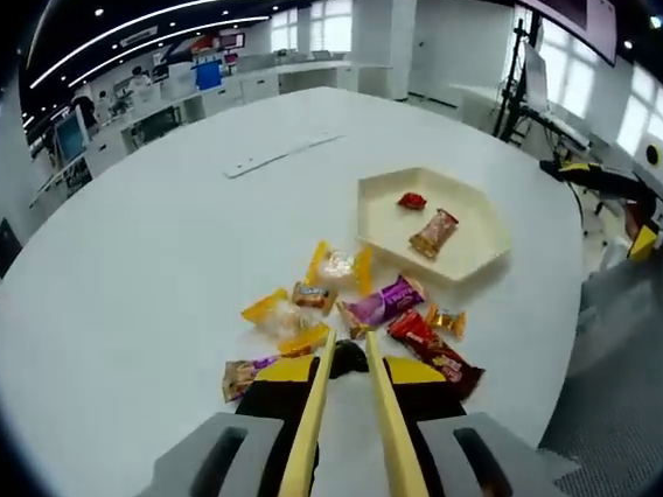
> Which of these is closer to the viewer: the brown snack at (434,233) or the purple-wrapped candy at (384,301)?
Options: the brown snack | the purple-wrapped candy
the purple-wrapped candy
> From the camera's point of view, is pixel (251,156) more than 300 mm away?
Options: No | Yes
Yes
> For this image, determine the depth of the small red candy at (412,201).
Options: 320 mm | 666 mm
320 mm
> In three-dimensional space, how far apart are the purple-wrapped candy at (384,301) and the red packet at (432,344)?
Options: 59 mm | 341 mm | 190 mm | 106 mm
59 mm
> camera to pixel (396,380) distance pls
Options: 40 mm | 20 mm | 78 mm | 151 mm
78 mm
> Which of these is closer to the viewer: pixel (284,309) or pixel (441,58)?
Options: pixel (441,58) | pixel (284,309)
pixel (284,309)
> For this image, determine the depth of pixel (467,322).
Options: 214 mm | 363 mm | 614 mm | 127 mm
214 mm
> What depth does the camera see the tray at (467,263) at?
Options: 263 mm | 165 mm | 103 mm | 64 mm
263 mm
